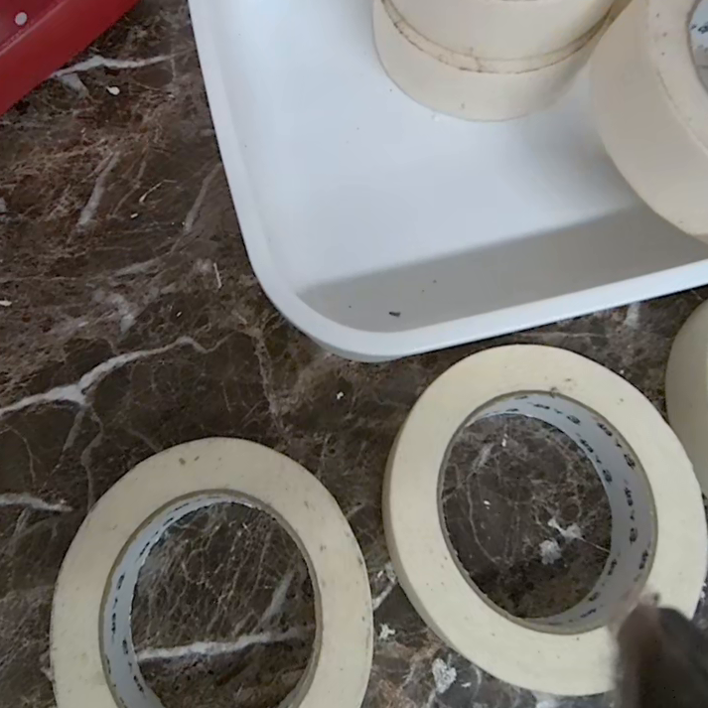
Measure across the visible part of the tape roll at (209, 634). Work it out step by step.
Actual size: about 11.3 cm
Opposite edges: (52, 634), (371, 634)
Apparent size = 371 - 52 = 319 px
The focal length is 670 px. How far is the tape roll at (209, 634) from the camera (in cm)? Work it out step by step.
Depth = focal length * actual size / apparent size = 670 * 11.3 / 319 = 23.7 cm
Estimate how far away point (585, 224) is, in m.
0.325
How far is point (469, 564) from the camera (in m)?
0.275
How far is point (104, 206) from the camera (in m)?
0.339
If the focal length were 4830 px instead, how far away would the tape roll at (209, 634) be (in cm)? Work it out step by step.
Depth = focal length * actual size / apparent size = 4830 * 11.3 / 319 = 171.1 cm
